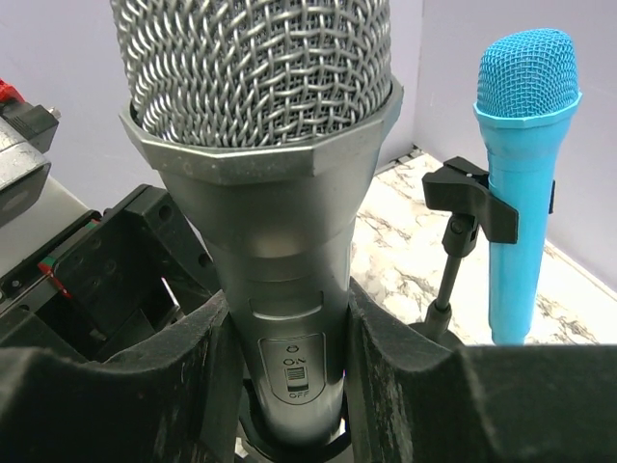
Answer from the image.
Query: Which is farther from the spot the photo was taken from, pixel (432, 70) or pixel (201, 200)?
1. pixel (432, 70)
2. pixel (201, 200)
Result: 1. pixel (432, 70)
Query: Which is farther from the spot the photo was taken from, pixel (507, 67) or pixel (334, 364)?
1. pixel (334, 364)
2. pixel (507, 67)
Result: 2. pixel (507, 67)
Query: Which is farther from the spot the photo was taken from, pixel (245, 431) or pixel (581, 195)?
1. pixel (245, 431)
2. pixel (581, 195)
Result: 2. pixel (581, 195)
